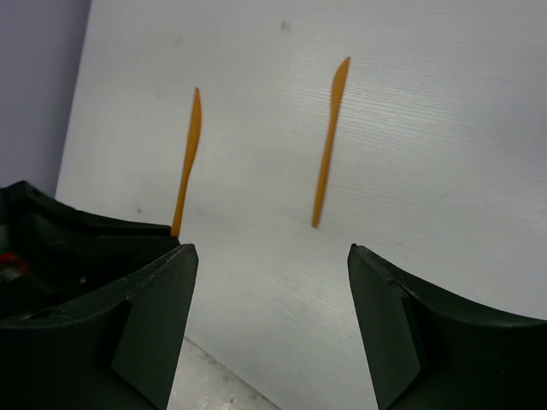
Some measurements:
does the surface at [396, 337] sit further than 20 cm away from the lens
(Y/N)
N
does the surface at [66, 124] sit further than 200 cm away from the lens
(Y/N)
N
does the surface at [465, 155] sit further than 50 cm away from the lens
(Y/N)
N
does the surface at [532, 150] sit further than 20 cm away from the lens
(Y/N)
Y
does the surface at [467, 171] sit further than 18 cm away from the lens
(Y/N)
Y
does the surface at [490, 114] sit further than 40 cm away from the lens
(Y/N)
N
